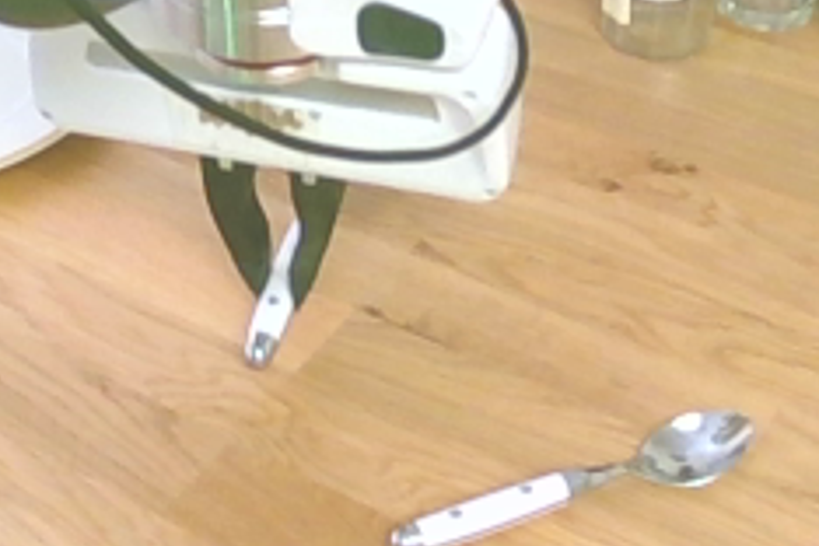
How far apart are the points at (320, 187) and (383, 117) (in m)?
0.058
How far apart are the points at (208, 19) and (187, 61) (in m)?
0.057
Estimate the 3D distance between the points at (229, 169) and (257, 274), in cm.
6.4
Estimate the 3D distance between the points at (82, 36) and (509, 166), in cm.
17.2
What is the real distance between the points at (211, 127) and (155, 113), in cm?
2.3
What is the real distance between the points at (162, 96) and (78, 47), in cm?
3.7
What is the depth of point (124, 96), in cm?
55.1
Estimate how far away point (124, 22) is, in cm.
52.3
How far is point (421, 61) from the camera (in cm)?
48.2
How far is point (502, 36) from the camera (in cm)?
50.7
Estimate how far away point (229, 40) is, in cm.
48.2
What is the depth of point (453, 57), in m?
0.478
